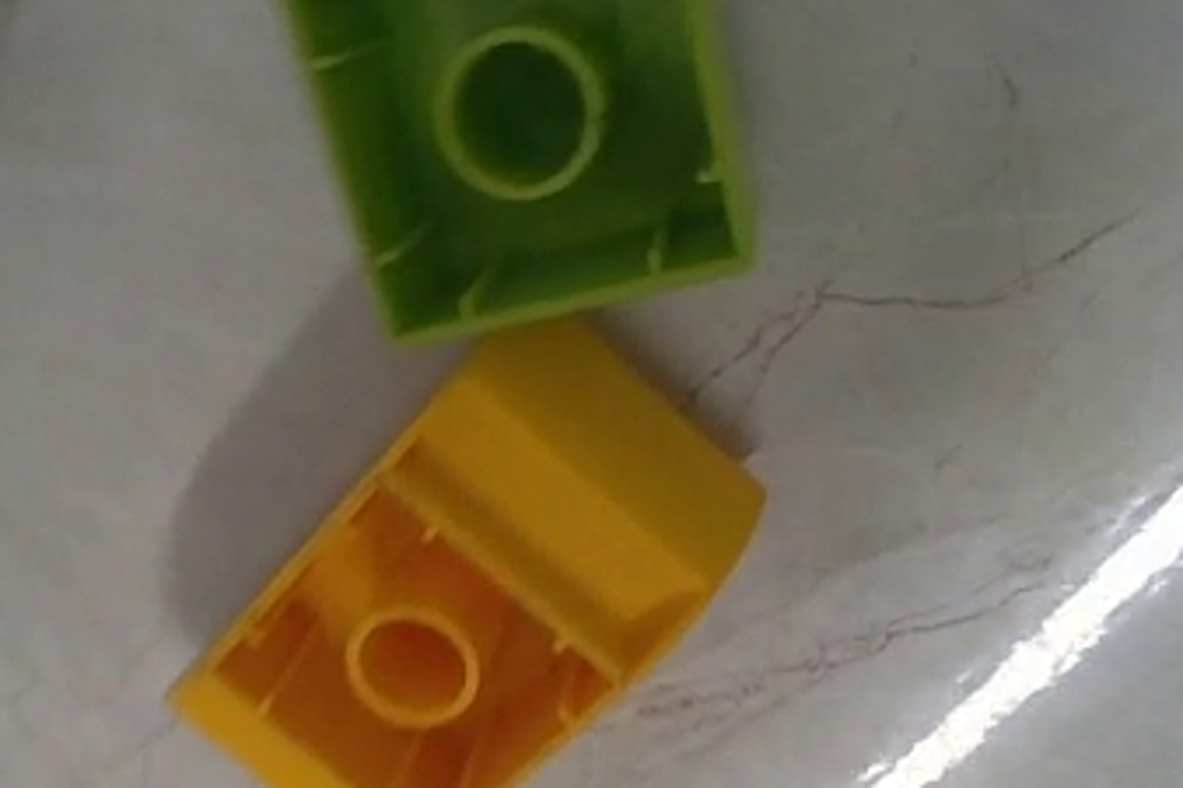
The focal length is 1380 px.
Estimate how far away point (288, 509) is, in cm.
15.4
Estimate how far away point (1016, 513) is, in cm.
13.6
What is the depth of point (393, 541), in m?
0.134
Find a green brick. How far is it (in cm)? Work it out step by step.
Pixel: (512, 61)
Endpoints: (336, 166), (718, 52)
Apparent size = sqrt((718 - 336)^2 + (166 - 52)^2) = 399 px
Physical size: about 3.1 cm
Depth = focal length * physical size / apparent size = 1380 * 3.1 / 399 = 10.7 cm
